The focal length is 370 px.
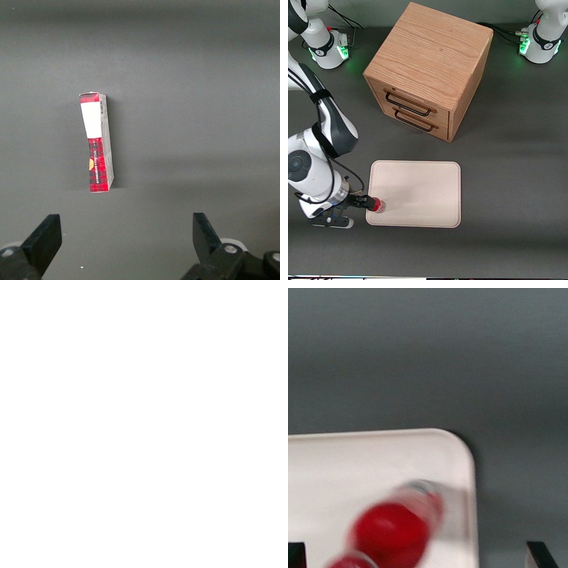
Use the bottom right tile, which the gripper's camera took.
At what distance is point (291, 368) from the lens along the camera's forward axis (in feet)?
1.163

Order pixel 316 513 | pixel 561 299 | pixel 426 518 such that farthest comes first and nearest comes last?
pixel 316 513 > pixel 561 299 > pixel 426 518

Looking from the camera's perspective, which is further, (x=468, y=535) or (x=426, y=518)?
(x=468, y=535)

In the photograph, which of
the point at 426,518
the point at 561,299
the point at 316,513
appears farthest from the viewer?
the point at 316,513

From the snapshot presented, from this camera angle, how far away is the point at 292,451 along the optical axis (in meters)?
0.353

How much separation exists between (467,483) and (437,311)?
0.524ft

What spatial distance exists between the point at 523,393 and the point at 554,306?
8.3 cm

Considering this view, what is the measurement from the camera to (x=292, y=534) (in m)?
0.352

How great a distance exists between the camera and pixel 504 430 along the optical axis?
0.333 m

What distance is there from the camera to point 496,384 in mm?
334

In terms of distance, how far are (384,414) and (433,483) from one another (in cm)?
7.8

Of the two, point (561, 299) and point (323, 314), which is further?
point (323, 314)

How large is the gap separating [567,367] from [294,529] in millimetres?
293

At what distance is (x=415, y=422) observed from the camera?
34.1 centimetres

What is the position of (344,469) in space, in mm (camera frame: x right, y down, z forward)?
(-78, 38, 347)

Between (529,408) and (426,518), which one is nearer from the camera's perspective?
(426,518)

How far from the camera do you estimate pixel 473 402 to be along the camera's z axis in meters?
0.336

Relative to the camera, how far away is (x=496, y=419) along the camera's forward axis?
0.334 meters

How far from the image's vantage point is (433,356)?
0.340 m

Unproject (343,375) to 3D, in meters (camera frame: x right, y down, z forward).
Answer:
(-0.079, -0.050, 0.349)

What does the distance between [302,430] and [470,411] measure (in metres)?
0.159

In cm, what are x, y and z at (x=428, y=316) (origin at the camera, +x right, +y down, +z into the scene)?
(0.0, -10.3, 34.1)

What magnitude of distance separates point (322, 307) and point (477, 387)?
165 millimetres
